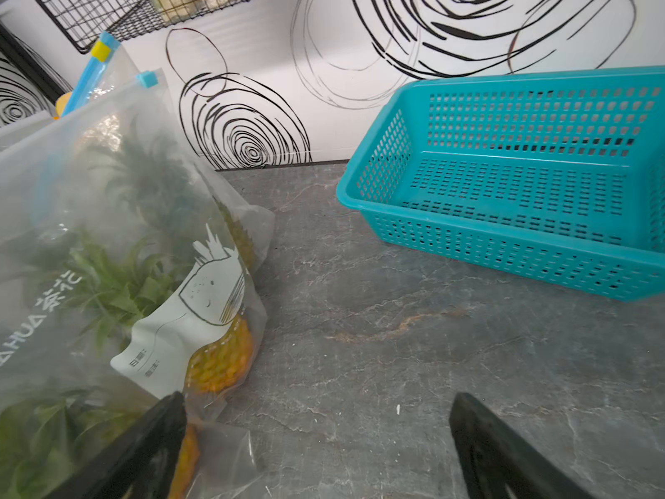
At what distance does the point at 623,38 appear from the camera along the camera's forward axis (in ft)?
1.175

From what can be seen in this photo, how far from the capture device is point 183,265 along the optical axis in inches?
9.71

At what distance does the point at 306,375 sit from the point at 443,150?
400 millimetres

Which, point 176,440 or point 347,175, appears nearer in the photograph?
point 176,440

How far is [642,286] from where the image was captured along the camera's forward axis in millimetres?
264

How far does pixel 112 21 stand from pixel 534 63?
0.594 metres

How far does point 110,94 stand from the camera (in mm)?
197

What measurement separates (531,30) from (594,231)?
253 mm

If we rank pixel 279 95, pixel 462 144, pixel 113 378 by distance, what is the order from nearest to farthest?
pixel 113 378 < pixel 462 144 < pixel 279 95

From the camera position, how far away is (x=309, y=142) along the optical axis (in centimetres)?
59.0

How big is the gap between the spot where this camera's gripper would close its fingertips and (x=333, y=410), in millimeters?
245

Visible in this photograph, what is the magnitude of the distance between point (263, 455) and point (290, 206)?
1.197ft

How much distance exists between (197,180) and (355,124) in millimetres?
358

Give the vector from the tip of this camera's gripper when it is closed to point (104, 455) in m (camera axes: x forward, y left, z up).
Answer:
(-0.032, 0.050, 0.004)

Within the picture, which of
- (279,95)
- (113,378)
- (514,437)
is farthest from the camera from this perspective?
(279,95)

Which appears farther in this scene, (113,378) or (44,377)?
(113,378)

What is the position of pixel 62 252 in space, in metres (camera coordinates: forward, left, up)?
(0.182, 0.186, -0.002)

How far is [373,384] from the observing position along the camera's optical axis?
1.037 ft

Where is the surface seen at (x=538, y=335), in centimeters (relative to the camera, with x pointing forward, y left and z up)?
(30.4, -21.6, -8.4)

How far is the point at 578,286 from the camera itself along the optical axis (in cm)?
30.8

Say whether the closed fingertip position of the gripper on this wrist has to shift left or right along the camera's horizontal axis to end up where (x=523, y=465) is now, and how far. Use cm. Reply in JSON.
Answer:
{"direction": "right", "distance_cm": 4.8}

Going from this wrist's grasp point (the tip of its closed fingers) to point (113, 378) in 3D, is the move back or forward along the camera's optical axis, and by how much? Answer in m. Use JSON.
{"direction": "forward", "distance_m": 0.110}

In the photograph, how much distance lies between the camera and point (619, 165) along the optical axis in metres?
0.381

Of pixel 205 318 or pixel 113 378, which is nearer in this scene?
pixel 113 378

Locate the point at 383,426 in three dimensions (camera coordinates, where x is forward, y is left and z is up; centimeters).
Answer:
(29.1, -5.2, -17.0)

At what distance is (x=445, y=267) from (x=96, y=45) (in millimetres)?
425

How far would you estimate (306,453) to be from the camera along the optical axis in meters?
0.294
